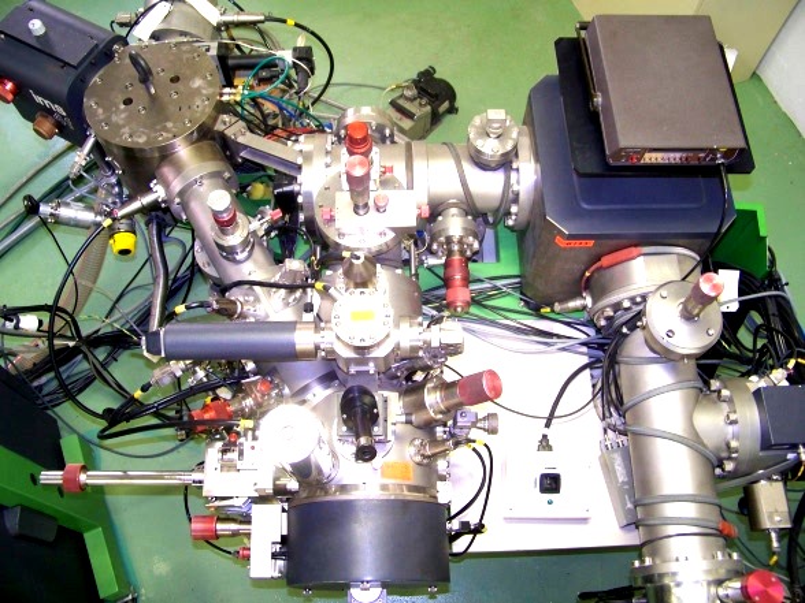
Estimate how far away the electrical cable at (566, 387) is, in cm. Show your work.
Endpoints: (596, 358), (543, 427)
True span ≈ 20.1 cm
Span in pixels = √((596 - 543)² + (427 - 358)²) = 87 px
Focal length ≈ 770 px
Distance = focal length · true span / span in pixels = 770 · 20.1 / 87 = 177.9 cm
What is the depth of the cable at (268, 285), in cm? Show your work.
Endpoints: (218, 287), (315, 283)
True span ≈ 20.3 cm
Span in pixels = √((315 - 218)² + (287 - 283)²) = 97 px
Distance = focal length · true span / span in pixels = 770 · 20.3 / 97 = 161.1 cm
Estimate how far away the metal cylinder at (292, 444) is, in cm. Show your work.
Endpoints: (274, 407), (325, 483)
True span ≈ 16.6 cm
Span in pixels = √((325 - 274)² + (483 - 407)²) = 92 px
Distance = focal length · true span / span in pixels = 770 · 16.6 / 92 = 138.9 cm
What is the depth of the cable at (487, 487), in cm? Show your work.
Endpoints: (480, 441), (462, 557)
True span ≈ 22.6 cm
Span in pixels = √((480 - 462)² + (557 - 441)²) = 117 px
Distance = focal length · true span / span in pixels = 770 · 22.6 / 117 = 148.7 cm
